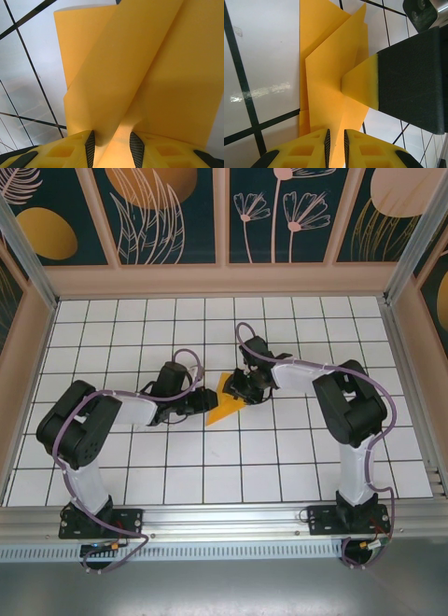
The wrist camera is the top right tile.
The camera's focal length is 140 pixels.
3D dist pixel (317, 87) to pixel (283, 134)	41 mm
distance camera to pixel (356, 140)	73 mm
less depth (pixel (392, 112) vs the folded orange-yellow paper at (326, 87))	Pixel (392, 112)
